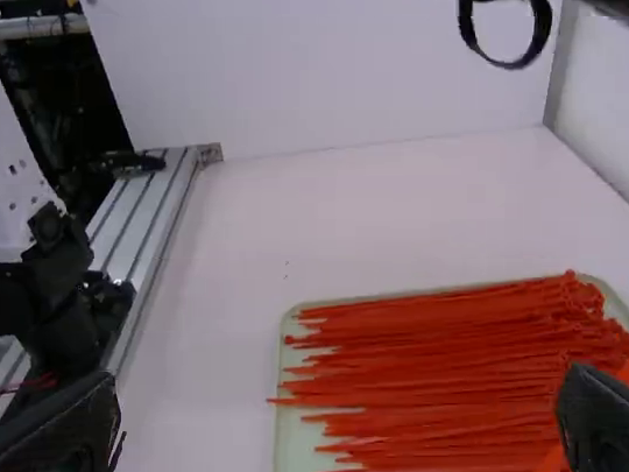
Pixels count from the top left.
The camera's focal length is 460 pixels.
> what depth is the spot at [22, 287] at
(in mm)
Close to 371 millimetres.
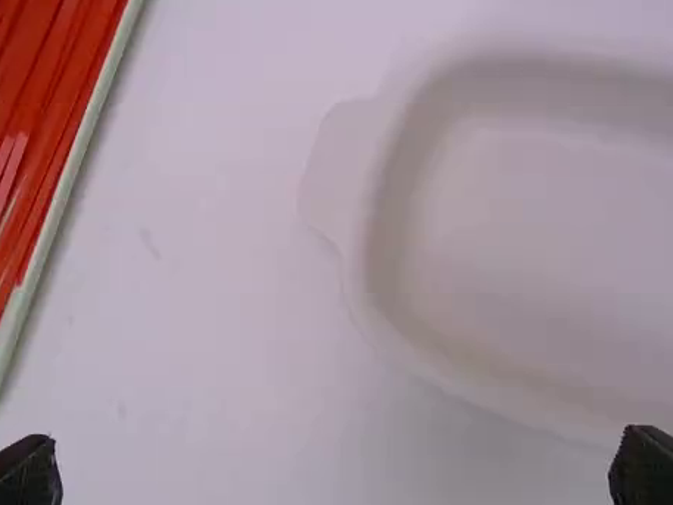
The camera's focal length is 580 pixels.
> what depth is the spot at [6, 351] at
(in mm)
Close to 282 millimetres.
